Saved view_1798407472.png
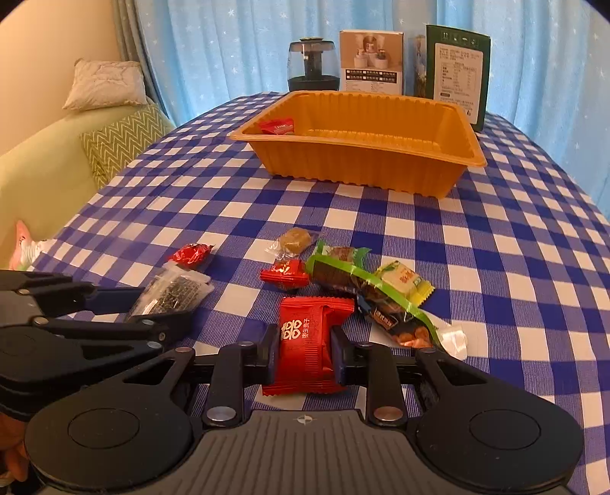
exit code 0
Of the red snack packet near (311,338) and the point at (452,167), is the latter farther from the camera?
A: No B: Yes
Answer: B
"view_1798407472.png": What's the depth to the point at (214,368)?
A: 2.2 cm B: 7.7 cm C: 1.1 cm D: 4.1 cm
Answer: B
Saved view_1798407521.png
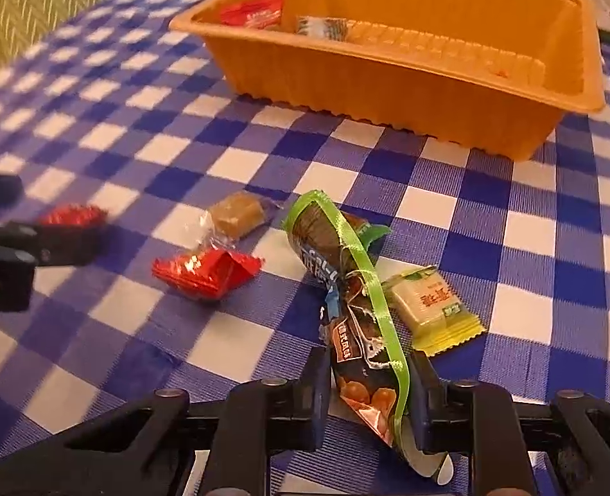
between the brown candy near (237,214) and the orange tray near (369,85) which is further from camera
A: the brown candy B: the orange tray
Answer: B
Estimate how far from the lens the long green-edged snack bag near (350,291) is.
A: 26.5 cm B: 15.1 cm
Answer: B
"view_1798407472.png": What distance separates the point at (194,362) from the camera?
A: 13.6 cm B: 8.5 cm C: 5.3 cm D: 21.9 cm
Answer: B
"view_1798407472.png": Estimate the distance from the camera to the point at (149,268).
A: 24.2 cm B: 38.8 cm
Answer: A
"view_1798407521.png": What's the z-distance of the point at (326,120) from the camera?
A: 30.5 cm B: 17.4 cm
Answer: A
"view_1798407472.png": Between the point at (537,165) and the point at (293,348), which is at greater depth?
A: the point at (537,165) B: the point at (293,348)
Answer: A
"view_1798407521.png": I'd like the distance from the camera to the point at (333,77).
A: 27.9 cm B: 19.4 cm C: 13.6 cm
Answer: A
